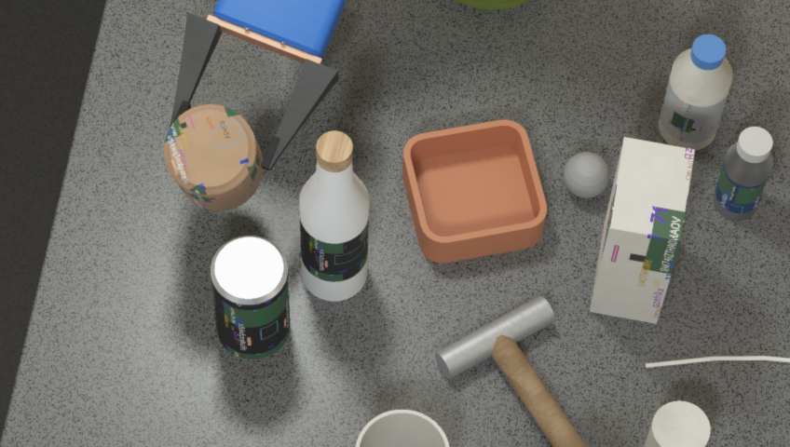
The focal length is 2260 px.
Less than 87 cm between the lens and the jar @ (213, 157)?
No.
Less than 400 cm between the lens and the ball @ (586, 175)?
Yes.
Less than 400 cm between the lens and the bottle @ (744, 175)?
Yes.
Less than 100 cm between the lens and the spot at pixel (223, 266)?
No.
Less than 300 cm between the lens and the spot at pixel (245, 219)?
Yes.
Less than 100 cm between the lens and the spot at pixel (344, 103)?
No.
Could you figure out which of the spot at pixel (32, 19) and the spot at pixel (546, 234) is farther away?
The spot at pixel (32, 19), by depth.
